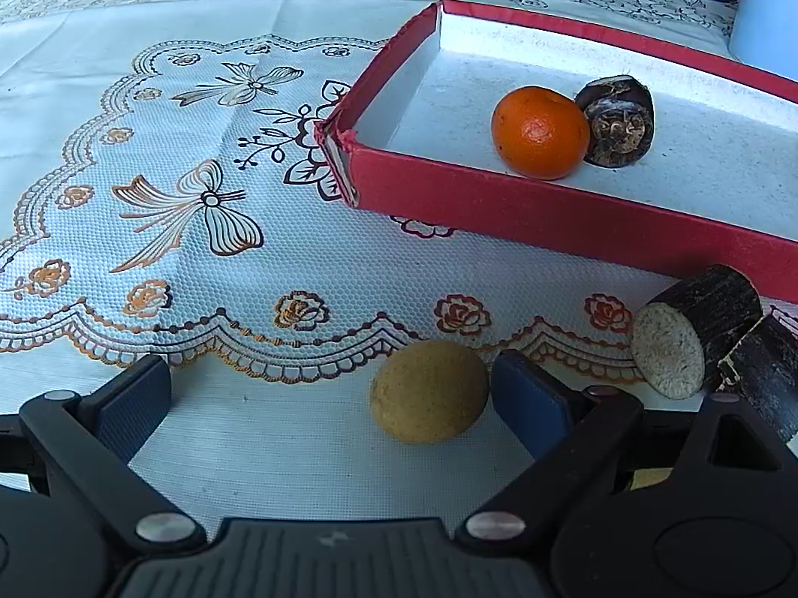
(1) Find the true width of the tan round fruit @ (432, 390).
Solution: Approx. 1.2in
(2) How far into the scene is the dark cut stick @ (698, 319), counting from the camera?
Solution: Approx. 5.2in
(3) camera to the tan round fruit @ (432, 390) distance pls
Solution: Approx. 5.3in
